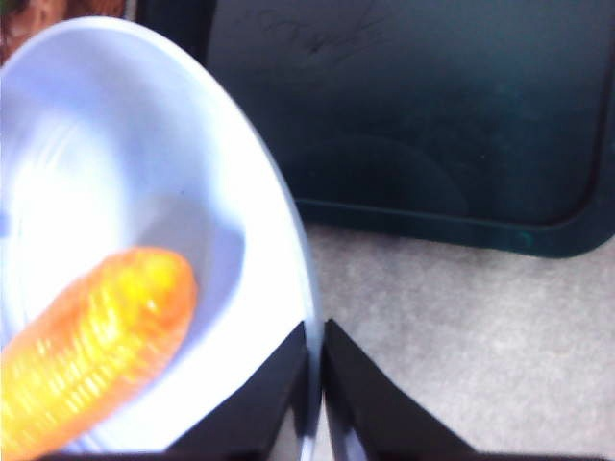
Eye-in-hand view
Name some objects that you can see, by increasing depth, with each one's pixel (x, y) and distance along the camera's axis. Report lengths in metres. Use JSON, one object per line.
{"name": "orange toy carrot", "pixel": [118, 326], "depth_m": 0.127}
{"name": "dark green tray", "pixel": [480, 123], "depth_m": 0.170}

